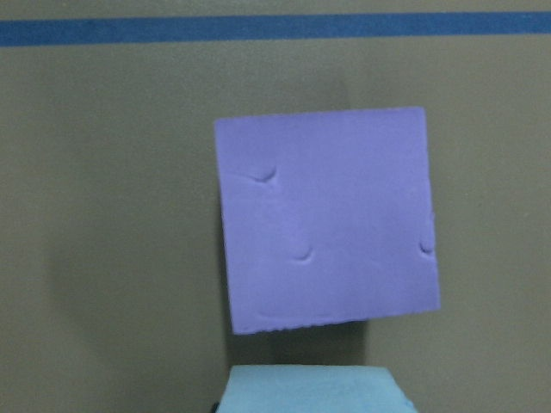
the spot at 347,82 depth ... 171 mm
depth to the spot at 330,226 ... 112 mm
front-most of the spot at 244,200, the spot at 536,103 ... The spot at 244,200
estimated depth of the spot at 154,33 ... 162 mm
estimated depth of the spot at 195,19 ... 163 mm
